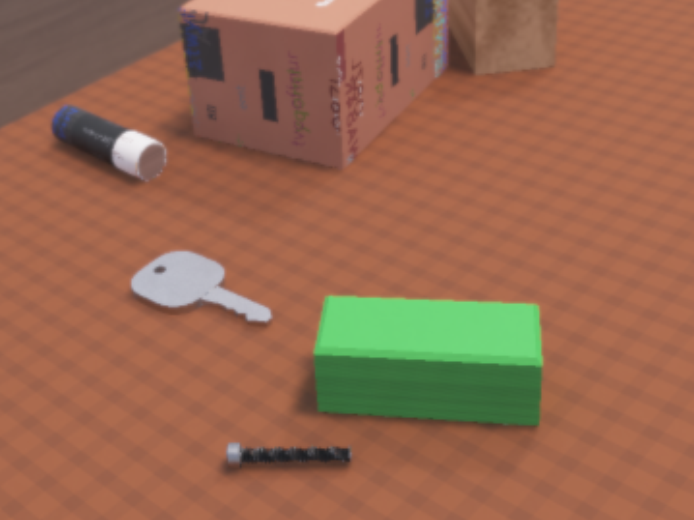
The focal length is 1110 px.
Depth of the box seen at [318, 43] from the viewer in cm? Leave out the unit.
35.8

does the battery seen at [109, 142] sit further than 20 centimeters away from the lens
yes

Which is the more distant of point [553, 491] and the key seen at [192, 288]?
key seen at [192, 288]

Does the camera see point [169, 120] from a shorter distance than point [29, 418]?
no

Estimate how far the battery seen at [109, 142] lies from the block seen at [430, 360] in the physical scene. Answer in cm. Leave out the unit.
16.6

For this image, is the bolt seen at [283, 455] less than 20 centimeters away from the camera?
no

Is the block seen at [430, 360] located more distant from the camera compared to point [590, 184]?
no

